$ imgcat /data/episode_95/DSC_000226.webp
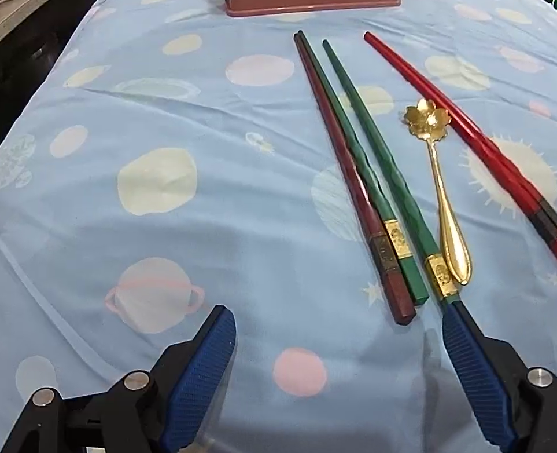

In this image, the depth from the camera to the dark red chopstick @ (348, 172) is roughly 6.8 inches.
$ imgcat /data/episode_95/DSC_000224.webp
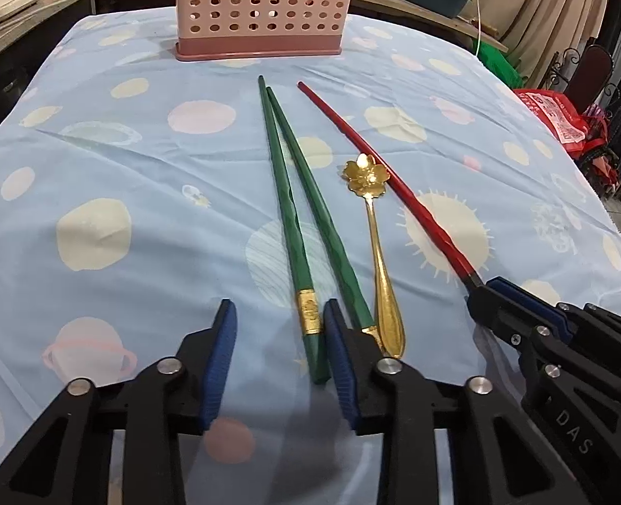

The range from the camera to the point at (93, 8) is 15.7 inches.
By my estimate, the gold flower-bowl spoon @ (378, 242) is 6.3 inches from the camera.
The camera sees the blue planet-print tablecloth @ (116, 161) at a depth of 6.2 inches.
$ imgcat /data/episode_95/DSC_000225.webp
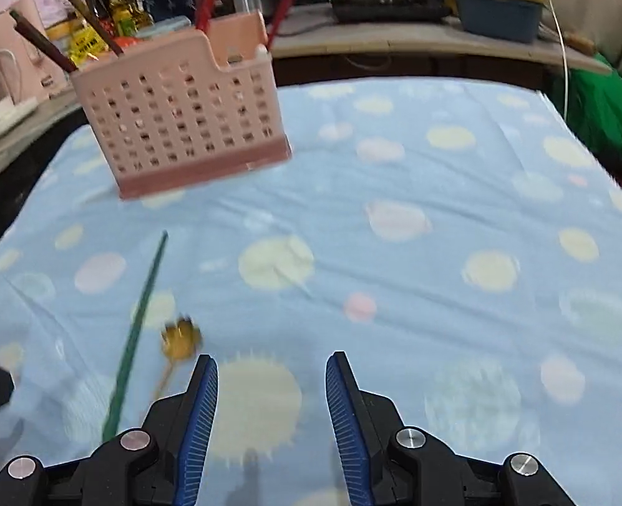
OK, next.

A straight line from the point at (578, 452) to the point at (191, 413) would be 7.3 inches long.
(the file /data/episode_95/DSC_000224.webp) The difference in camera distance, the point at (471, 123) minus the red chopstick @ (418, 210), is 3.5 inches.
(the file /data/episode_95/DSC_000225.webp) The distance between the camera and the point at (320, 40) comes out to 26.3 inches.
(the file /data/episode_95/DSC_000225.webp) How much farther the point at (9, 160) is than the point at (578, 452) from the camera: 11.7 inches.
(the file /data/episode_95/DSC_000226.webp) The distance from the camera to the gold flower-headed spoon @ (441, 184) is 6.6 inches.
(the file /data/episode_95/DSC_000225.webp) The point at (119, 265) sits 11.4 inches from the camera.
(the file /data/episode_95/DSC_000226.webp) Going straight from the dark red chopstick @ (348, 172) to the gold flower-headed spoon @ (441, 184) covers 1.9 inches.
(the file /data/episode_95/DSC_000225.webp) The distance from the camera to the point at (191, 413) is 3.4 inches.
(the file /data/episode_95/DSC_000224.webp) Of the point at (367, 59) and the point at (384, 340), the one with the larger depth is the point at (367, 59).
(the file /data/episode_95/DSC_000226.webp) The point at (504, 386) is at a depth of 2.6 inches.
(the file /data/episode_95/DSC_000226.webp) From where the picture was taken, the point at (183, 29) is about 11.2 inches away.
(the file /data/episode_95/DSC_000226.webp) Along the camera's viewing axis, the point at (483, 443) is 3.9 inches out.
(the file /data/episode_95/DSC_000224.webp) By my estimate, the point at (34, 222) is 4.8 inches from the camera.
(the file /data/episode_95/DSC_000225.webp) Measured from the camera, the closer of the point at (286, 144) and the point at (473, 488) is the point at (473, 488).
